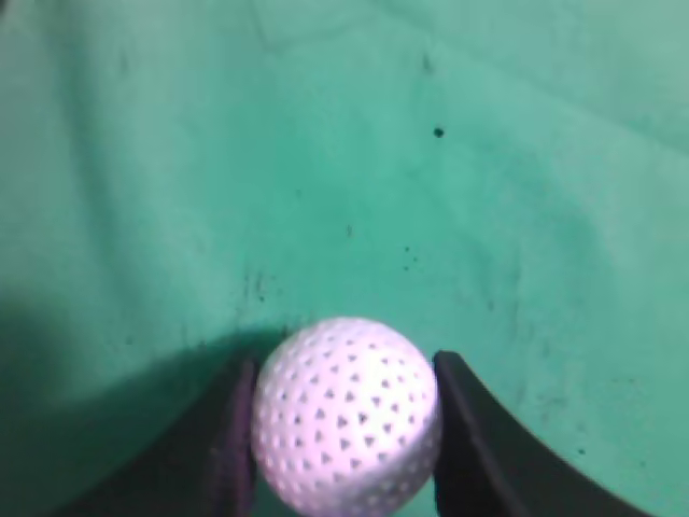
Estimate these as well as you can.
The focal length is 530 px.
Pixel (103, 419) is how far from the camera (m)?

Approx. 0.165 m

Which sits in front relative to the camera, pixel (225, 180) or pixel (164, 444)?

Pixel (164, 444)

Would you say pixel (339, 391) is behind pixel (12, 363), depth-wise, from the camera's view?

No

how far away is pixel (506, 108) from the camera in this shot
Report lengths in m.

Approx. 0.147 m

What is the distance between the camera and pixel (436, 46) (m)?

Approx. 0.144 m

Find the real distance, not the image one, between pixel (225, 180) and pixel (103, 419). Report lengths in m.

Approx. 0.084 m

